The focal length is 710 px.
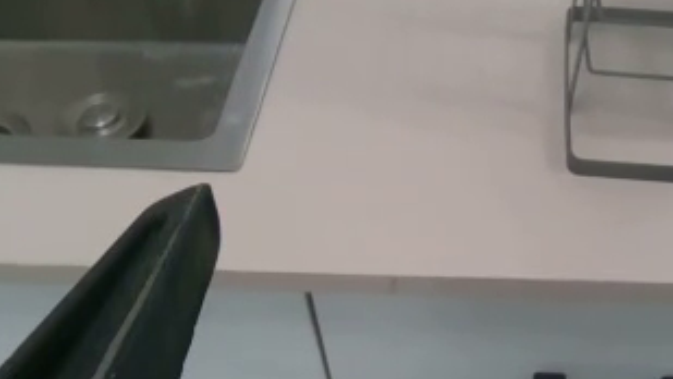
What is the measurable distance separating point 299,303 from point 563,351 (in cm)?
15.1

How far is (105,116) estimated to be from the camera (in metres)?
0.716

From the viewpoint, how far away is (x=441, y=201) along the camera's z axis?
1.268ft

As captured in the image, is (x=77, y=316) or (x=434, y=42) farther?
(x=434, y=42)

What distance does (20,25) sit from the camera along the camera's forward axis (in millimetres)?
817

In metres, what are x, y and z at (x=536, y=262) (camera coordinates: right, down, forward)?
(0.103, 0.037, 0.352)

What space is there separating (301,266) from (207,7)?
0.467 metres

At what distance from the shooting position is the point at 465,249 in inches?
14.22

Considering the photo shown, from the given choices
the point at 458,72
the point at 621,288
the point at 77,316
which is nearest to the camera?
the point at 77,316

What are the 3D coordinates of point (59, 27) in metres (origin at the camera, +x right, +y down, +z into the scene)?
(-0.288, -0.171, 0.809)

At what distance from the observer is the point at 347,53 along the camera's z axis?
1.599 feet

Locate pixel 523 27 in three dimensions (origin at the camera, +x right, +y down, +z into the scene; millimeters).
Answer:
(134, -115, 496)

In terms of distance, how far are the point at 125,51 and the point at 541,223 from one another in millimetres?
565

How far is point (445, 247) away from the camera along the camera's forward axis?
1.192 feet

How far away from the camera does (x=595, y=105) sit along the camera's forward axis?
1.417 feet

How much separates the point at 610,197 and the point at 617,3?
0.206 meters

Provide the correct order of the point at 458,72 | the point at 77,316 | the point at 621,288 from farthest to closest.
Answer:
the point at 458,72
the point at 621,288
the point at 77,316

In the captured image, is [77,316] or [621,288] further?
[621,288]

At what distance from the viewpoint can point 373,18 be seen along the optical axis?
51.5 centimetres

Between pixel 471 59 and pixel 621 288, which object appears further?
pixel 471 59

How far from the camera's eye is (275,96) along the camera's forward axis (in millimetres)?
460

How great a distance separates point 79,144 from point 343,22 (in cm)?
19.5

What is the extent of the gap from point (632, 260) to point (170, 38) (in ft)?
1.901
